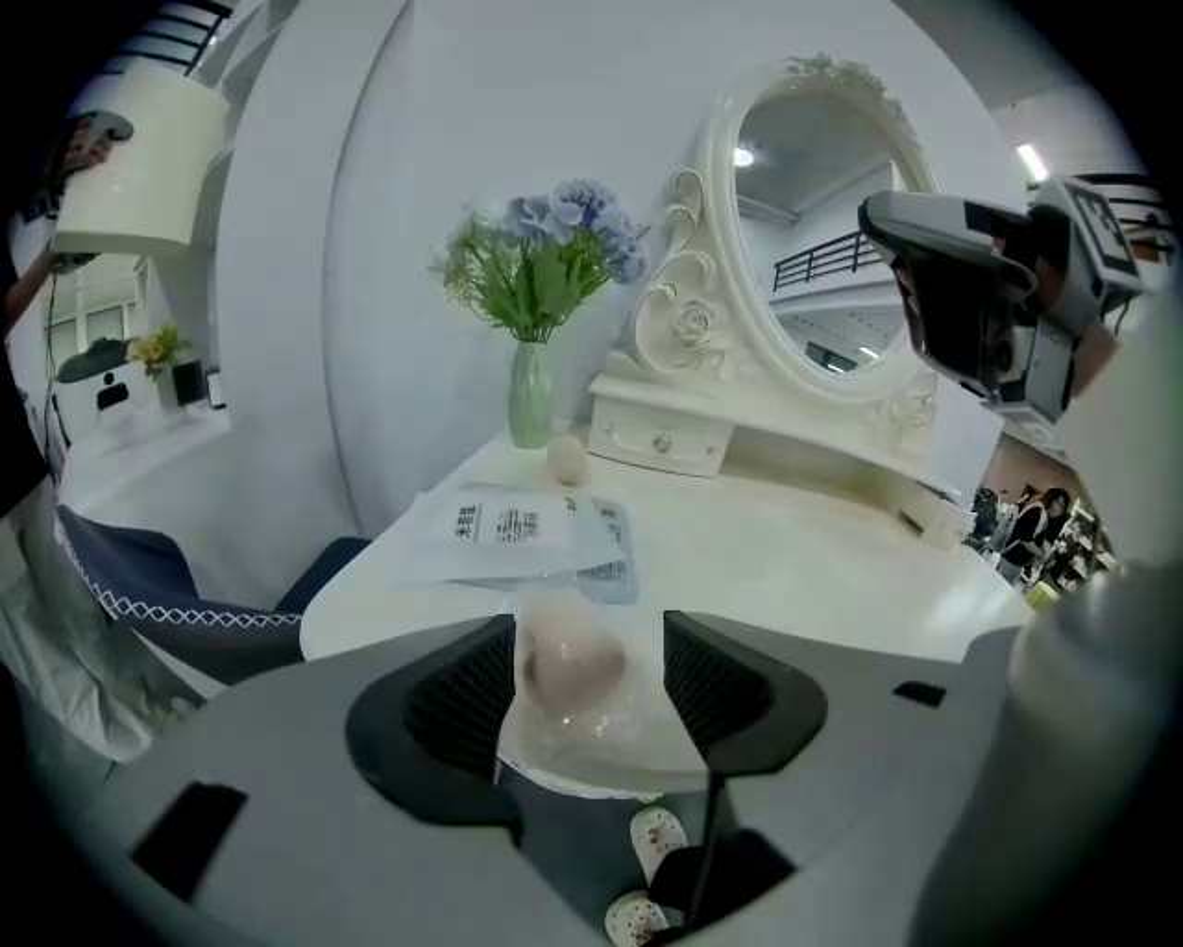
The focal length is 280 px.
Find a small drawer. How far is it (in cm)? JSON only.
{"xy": [631, 431], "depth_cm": 31.7}
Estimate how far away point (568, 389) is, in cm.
44.9
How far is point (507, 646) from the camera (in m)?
0.08
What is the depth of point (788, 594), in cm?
18.2
